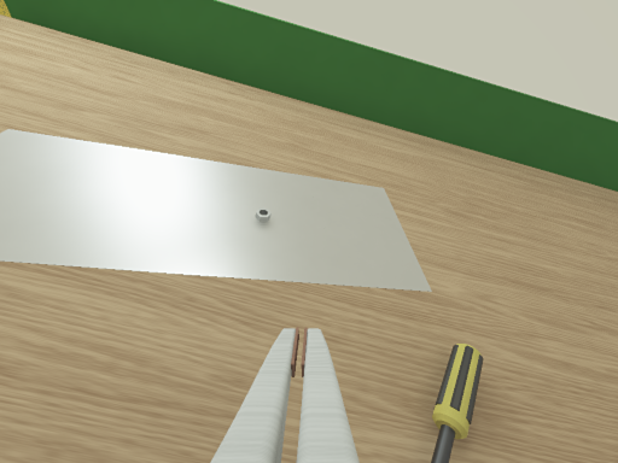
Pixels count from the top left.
Prompt: What tool-frame translation puts the tip on the screwdriver at pixel x=456, y=399? In inches, please. Format: JSON Positive means right and down and forward.
Response: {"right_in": 4.4, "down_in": 3.1, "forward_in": 1.5}

Prompt: lateral delta fingertips to the nut at pixel x=263, y=212
In inches, please. Format: JSON Positive means right.
Response: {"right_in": -2.3}

Prompt: Please find the distance between the point at x=347, y=267 and the gripper's fingertips. In inches, please. Format: JSON
Response: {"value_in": 6.2}

Prompt: Guess how far the nut at pixel x=263, y=212 is from the lens. In inches, please. Format: JSON
Response: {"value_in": 12.4}

